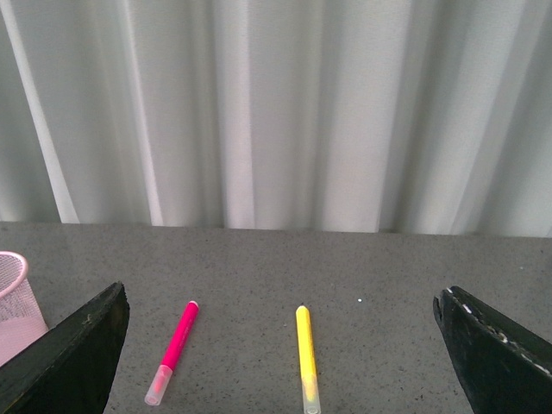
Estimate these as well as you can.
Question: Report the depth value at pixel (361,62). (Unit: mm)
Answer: 522

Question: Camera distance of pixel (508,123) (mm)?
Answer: 600

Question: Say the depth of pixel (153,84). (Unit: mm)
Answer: 529

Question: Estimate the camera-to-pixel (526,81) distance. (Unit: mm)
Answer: 568

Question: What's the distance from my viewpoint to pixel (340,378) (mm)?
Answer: 394

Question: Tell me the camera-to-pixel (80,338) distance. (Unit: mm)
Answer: 74

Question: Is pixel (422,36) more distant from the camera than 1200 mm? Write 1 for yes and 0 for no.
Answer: 0

